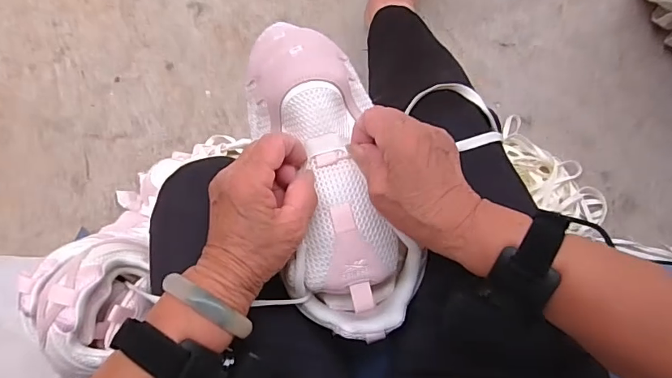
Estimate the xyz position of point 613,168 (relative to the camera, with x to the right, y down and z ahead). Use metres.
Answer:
(0.442, -0.033, 0.732)

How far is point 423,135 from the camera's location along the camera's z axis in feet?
1.006

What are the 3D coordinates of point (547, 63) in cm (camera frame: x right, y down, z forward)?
(34.9, -20.7, 75.7)

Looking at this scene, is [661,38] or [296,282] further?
[661,38]

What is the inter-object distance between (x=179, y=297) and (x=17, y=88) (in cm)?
74.7

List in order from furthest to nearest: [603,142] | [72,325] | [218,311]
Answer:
[603,142] > [72,325] > [218,311]

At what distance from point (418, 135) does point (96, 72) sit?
721 millimetres

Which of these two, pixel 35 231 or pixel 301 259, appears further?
pixel 35 231

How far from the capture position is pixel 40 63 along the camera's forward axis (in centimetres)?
82.5

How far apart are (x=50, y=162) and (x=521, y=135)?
0.798 metres

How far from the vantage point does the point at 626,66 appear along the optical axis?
2.452 ft

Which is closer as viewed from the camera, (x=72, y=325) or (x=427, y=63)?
(x=72, y=325)

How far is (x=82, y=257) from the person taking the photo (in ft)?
1.526

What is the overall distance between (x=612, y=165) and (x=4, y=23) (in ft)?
3.544

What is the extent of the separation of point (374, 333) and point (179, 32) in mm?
667

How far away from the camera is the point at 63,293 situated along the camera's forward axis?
1.395 ft

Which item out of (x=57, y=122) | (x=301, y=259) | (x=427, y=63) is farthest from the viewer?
(x=57, y=122)

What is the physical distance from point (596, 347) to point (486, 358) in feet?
0.303

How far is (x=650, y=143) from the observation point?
732 mm

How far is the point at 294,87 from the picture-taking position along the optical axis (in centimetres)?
34.8

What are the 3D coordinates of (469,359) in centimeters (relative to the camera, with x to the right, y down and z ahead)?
(10.3, 13.1, 35.2)

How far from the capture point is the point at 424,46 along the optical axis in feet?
1.933

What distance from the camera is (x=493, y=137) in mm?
397
